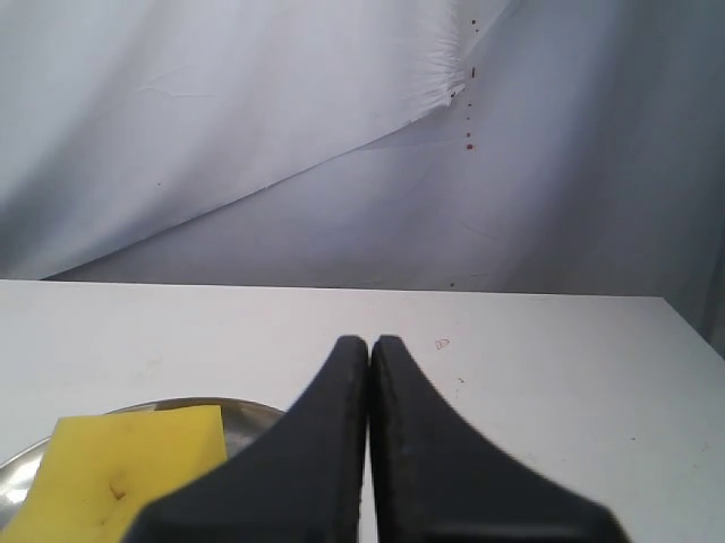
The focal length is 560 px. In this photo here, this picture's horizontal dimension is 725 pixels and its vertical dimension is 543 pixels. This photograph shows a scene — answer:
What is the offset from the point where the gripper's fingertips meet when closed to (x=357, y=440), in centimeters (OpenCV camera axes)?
(-0.2, -0.1, -2.4)

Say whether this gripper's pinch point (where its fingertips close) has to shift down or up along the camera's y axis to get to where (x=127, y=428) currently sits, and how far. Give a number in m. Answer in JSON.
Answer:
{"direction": "down", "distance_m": 0.085}

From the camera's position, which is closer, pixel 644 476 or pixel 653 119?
pixel 644 476

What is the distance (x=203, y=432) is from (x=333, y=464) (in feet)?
1.078

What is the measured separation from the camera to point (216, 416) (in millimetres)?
389

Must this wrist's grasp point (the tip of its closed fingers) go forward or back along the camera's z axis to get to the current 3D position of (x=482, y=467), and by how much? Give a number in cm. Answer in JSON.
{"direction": "back", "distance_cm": 5.3}

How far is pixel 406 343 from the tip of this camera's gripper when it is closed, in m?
0.483

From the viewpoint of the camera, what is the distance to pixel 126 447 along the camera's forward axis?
35.5 cm

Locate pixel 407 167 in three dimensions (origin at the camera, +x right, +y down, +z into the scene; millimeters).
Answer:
(73, -127, 876)

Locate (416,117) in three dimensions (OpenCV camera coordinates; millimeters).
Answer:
(82, -196, 830)

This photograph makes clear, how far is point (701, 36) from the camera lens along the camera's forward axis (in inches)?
30.12

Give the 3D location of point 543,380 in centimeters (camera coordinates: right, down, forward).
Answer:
(17.4, 12.6, 53.6)

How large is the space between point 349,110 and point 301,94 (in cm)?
7.3

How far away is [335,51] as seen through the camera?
0.792 meters

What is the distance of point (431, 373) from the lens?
542 mm

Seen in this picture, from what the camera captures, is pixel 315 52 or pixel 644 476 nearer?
pixel 644 476

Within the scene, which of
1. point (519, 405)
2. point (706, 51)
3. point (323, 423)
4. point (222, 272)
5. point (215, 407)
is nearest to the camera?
point (323, 423)

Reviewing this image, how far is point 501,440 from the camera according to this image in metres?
0.458

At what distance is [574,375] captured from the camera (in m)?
0.548

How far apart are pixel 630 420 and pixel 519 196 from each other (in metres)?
0.465

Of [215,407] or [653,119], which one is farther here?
[653,119]

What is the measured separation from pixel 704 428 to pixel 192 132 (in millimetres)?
741

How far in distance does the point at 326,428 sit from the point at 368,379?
3.2 cm

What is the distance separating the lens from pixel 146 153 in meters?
0.869

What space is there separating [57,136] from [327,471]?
3.055 feet

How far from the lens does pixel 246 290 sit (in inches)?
28.63

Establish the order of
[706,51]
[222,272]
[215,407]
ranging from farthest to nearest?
[222,272] → [706,51] → [215,407]
